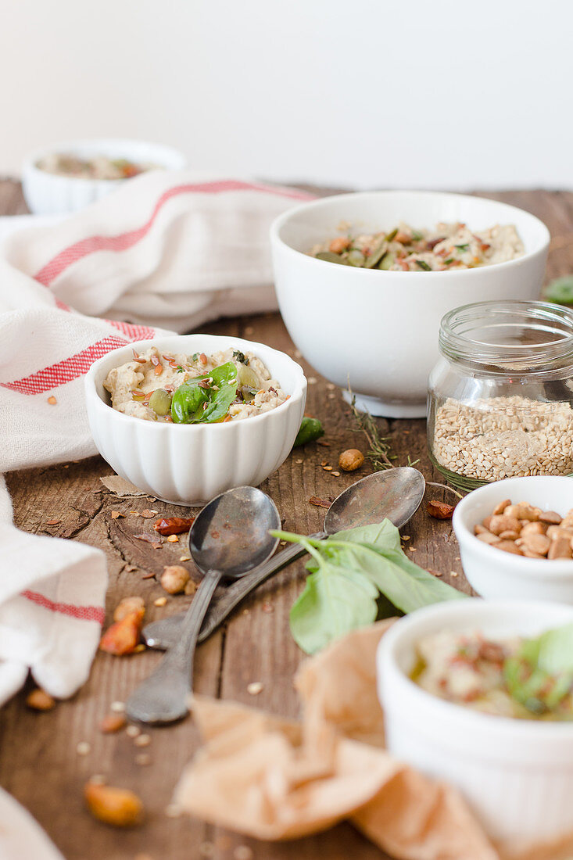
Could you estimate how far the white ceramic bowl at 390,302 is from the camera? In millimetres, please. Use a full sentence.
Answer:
The estimated depth of the white ceramic bowl at 390,302 from the camera is 666 mm.
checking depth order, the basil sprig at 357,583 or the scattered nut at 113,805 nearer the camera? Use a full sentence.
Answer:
Measured from the camera, the closer of the basil sprig at 357,583 and the scattered nut at 113,805 is the scattered nut.
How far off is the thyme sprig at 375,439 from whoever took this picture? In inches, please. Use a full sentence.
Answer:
The thyme sprig at 375,439 sits 26.8 in from the camera.
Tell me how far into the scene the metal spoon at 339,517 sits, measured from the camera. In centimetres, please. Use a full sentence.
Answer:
The z-distance from the camera to the metal spoon at 339,517 is 60.6 cm.
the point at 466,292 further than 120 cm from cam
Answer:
no
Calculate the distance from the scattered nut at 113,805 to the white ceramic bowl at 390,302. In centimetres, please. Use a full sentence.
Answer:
The actual distance between the scattered nut at 113,805 and the white ceramic bowl at 390,302 is close to 29.5 cm.
